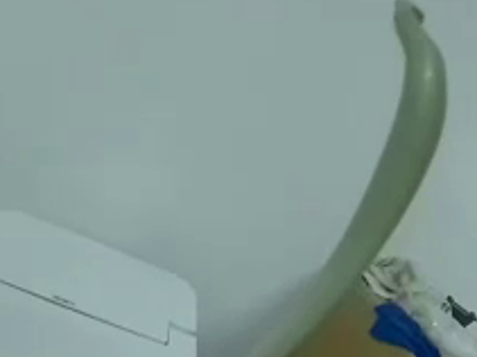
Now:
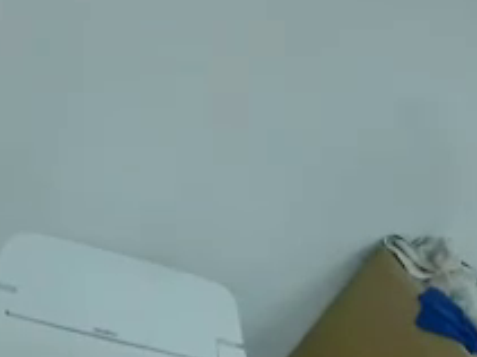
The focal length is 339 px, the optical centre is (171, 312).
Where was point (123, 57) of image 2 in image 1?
[114, 62]
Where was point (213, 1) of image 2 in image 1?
[198, 19]
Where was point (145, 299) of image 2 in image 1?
[107, 279]
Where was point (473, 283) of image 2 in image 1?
[437, 305]
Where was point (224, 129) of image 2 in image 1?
[200, 136]
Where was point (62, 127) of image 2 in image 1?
[54, 119]
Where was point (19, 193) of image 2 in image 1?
[9, 175]
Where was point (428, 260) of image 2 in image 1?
[393, 281]
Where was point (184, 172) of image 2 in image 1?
[160, 172]
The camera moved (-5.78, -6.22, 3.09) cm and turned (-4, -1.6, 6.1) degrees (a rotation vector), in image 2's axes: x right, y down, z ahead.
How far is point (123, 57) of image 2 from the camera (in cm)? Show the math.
Same point in image 1: (114, 62)
Lens distortion: too large to triangulate
Depth by eye ≈ 44.6 cm
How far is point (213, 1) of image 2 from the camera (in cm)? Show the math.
Same point in image 1: (198, 19)
Lens distortion: too large to triangulate
Depth by eye ≈ 39.5 cm
